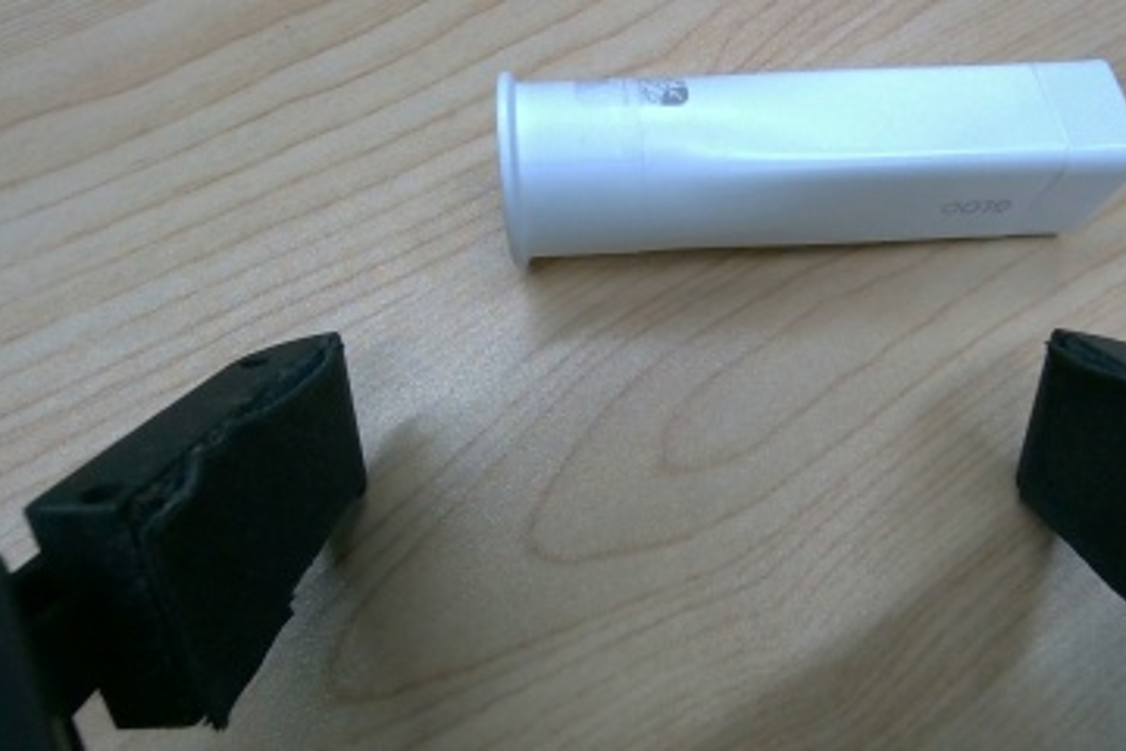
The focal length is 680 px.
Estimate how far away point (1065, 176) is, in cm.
9.2
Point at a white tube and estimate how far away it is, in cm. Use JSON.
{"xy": [821, 154], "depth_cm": 8.8}
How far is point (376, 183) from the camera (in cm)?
11.1
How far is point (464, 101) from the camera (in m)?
0.12
